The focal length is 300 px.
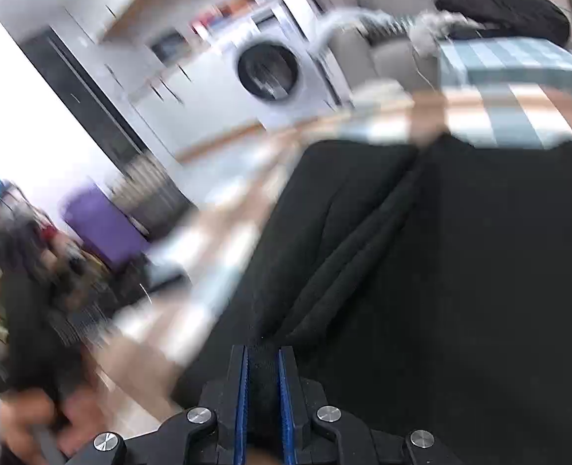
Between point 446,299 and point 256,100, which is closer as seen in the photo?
point 446,299

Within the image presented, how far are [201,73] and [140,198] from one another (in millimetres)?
1556

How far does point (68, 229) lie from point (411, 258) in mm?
2069

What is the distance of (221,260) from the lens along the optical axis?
0.38 m

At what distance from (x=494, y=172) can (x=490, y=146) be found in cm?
6.0

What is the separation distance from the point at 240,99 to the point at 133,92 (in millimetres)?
1538

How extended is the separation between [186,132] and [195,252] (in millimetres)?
3040

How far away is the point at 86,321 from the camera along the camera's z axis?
0.14 metres

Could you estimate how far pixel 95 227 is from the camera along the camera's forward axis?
59.82 inches

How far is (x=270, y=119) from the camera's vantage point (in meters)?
2.56

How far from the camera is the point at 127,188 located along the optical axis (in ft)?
5.12

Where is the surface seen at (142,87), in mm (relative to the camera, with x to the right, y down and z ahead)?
(-1519, -1680, 2825)

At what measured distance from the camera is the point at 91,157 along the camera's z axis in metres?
2.00

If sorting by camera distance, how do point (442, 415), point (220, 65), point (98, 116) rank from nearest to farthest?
point (442, 415) < point (220, 65) < point (98, 116)

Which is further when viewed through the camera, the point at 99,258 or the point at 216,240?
the point at 99,258

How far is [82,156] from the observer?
192.9 cm

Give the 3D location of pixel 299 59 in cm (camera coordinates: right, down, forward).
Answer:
(12.9, -133.6, 204.7)

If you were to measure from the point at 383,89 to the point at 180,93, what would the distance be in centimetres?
205.3

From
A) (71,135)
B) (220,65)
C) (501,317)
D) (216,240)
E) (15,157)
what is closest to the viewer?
(501,317)

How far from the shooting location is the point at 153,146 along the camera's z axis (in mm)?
3302

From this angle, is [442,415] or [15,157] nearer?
[442,415]

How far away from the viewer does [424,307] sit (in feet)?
0.61

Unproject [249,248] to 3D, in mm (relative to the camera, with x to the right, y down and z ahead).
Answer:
(-43, 19, 360)
